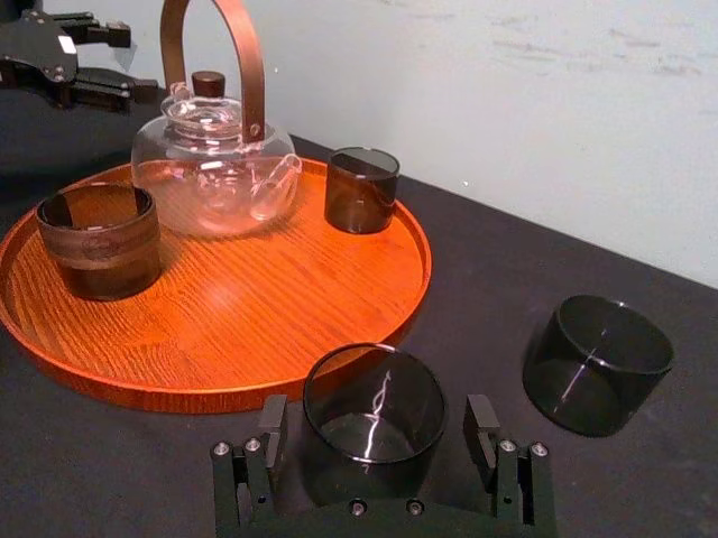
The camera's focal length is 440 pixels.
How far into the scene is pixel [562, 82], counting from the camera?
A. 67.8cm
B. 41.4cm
B
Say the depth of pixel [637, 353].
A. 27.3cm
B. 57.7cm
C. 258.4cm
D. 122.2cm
A
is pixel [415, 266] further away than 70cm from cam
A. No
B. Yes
A
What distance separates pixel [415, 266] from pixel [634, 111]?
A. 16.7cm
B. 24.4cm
B
